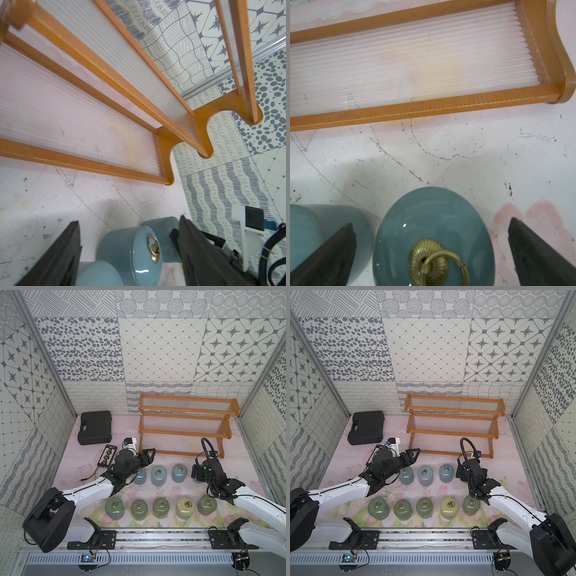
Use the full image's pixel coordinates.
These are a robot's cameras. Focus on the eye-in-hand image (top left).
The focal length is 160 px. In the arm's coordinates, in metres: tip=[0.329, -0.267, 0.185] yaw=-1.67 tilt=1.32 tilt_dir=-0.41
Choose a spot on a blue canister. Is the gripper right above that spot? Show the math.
Blue canister: at (127, 252)
Spot straight below the gripper: (13, 255)
Offset right in the picture ≈ 0.117 m
Offset up in the picture ≈ 0.009 m
Picture right, in the arm's axes = (cos(yaw), sin(yaw)) = (cos(-1.67), sin(-1.67)) = (-0.099, -0.995)
Picture up, in the arm's axes = (-sin(yaw), cos(yaw)) = (0.995, -0.099)
Move = offset right * picture right + offset up * picture up = 0.117 * (-0.099, -0.995) + 0.009 * (0.995, -0.099) = (-0.003, -0.117) m
Goal = tip + move = (0.329, -0.267) + (-0.003, -0.117) = (0.326, -0.384) m
Distance to move = sqrt((-0.003)^2 + (-0.117)^2) = 0.117 m
Lined up (within 0.02 m)? 0.117 >= 0.02, so no
